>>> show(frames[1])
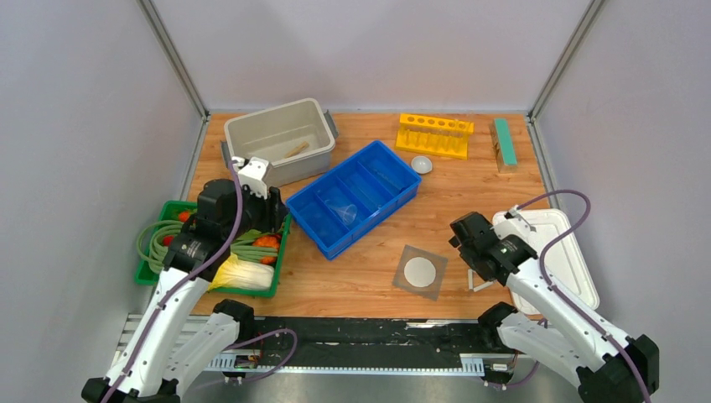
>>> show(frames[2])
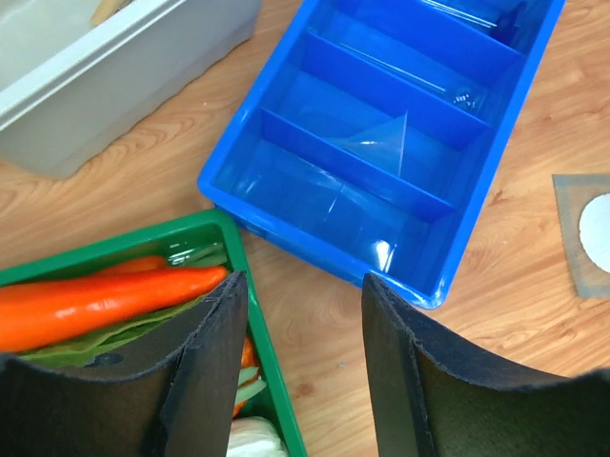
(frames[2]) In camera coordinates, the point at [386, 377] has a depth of 4.0 in.
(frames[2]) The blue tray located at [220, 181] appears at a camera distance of 12.5 in.
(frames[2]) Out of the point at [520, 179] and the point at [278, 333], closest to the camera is the point at [278, 333].
